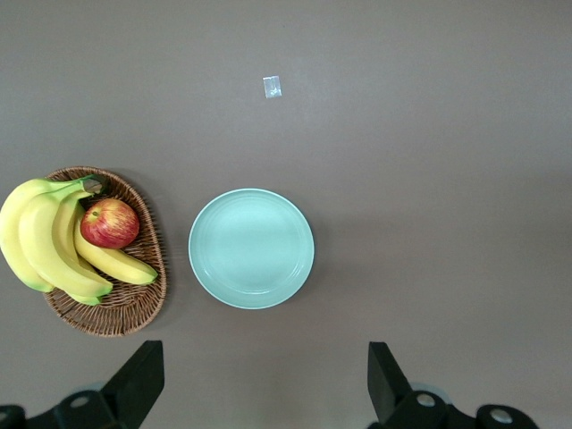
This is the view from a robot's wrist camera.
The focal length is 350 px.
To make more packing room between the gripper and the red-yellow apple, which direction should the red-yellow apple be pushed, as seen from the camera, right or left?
Left

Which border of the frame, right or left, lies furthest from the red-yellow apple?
Right

